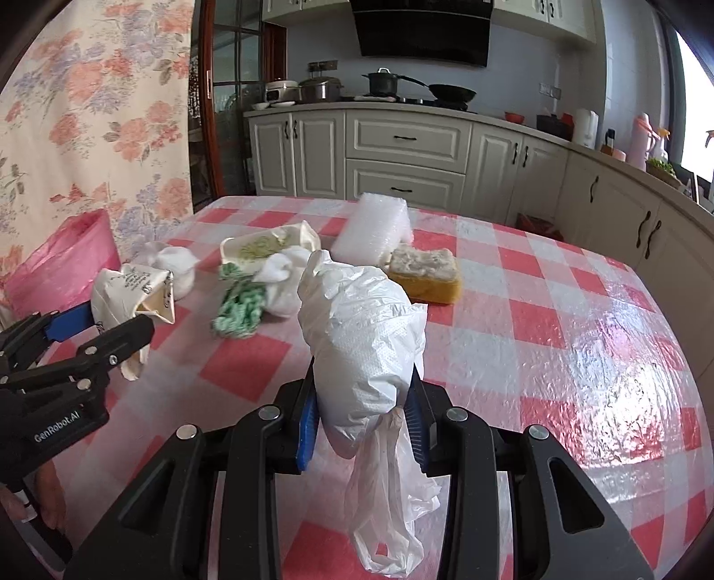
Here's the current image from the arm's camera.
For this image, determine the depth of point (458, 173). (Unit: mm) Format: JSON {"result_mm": 1399}
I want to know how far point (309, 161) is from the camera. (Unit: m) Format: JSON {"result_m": 1.667}
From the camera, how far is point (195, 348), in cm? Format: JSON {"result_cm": 19.4}
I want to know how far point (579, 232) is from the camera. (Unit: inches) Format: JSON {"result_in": 38.0}
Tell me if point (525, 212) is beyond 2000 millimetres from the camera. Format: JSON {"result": false}
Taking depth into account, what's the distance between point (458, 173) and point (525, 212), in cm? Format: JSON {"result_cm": 46.7}
